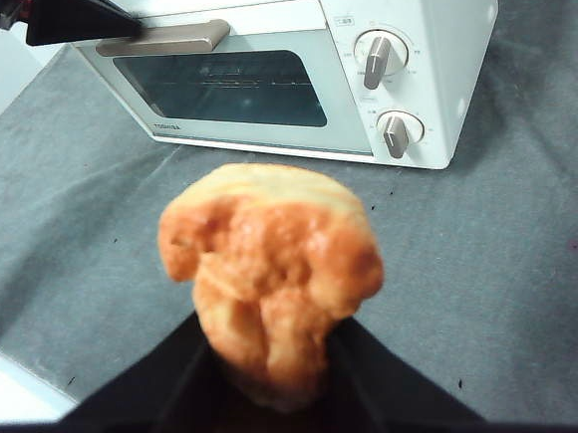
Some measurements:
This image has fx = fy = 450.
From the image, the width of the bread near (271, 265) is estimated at 4 centimetres.
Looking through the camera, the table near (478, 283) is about 34 centimetres away.
